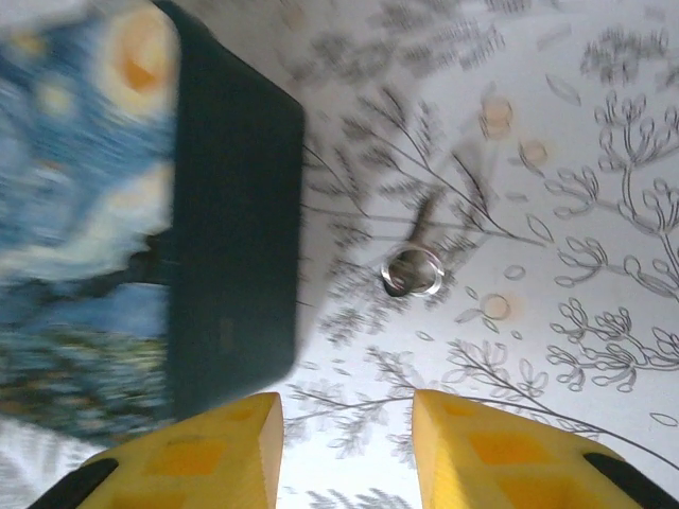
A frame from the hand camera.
What distance separates the key at (x=416, y=258) from point (x=392, y=98)? Tell me briefly.
The distance from the key at (x=416, y=258) to point (x=392, y=98) is 64 mm.
What's the range from the camera to the key at (x=416, y=258)? Tell me briefly.
The key at (x=416, y=258) lies at roughly 158 mm from the camera.
What's the range from the camera to point (x=9, y=228)? Tell me briefly.
Point (x=9, y=228) appears at a camera distance of 135 mm.
